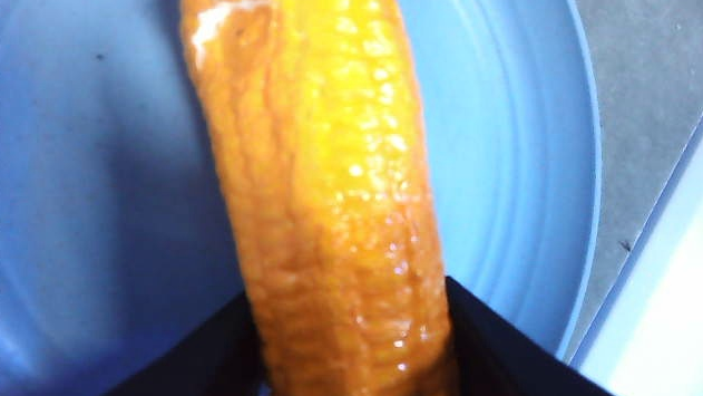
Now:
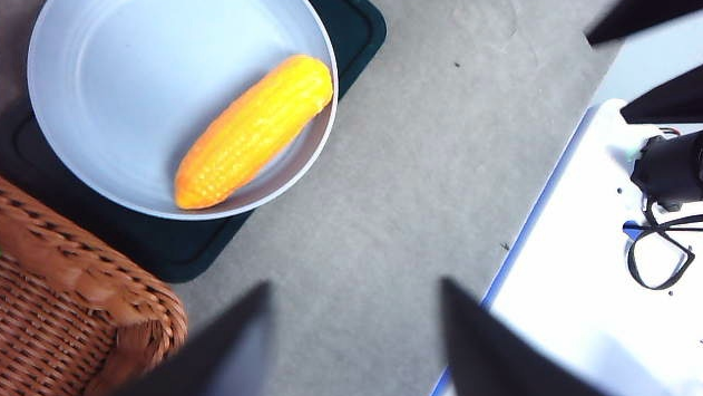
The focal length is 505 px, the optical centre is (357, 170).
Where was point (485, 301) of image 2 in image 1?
[596, 323]
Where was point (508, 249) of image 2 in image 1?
[628, 251]
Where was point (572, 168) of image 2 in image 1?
out of view
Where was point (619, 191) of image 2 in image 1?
out of view
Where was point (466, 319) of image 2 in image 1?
on the gripper
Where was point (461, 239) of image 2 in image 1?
hidden
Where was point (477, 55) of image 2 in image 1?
out of view
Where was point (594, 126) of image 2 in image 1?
out of view
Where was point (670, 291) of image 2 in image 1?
out of view
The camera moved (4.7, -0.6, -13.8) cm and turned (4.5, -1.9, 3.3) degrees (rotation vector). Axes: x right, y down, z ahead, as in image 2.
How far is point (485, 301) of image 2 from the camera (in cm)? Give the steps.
Same point in image 1: (596, 323)
Lens distortion: small
Corrected for the turn = (596, 323) rotated by (-4.5, 1.9, -3.3) degrees = (634, 355)
Parallax in x = 634 - 485 = 149 px
Pixels from centre = 634 - 357 = 277 px
Depth = (focal length * move right - pixels from centre * move ahead) / parallax = (505 * 4.7 - 277 * (-13.8)) / 149 = (2373.5 - (-3822.6)) / 149 = 6196.1 / 149 = 41.6 cm
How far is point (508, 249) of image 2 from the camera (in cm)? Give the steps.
Same point in image 1: (628, 251)
Lens distortion: small
Corrected for the turn = (628, 251) rotated by (-4.5, 1.9, -3.3) degrees = (660, 277)
Parallax in x = 660 - 508 = 152 px
Pixels from centre = 660 - 357 = 303 px
Depth = (focal length * move right - pixels from centre * move ahead) / parallax = (505 * 4.7 - 303 * (-13.8)) / 152 = (2373.5 - (-4181.4)) / 152 = 6554.9 / 152 = 43.1 cm
